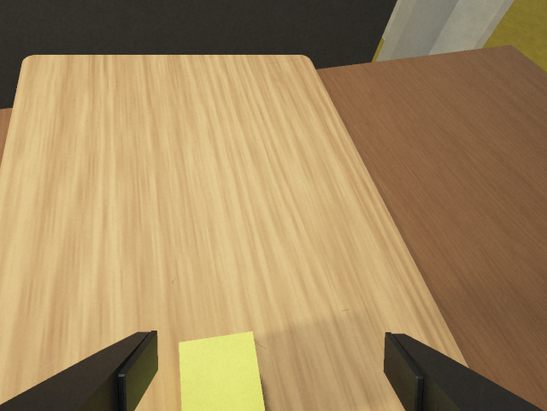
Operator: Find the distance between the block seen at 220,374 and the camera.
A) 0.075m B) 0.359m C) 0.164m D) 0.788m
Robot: C
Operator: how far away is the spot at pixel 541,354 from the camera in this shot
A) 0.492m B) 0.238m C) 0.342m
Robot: B
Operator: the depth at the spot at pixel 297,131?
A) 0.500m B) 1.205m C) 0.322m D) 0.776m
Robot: C
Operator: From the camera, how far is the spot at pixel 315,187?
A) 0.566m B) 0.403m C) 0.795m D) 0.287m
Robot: D
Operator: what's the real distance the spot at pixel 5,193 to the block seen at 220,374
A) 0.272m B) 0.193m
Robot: B
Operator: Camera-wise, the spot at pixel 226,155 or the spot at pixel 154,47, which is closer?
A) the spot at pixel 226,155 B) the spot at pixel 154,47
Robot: A
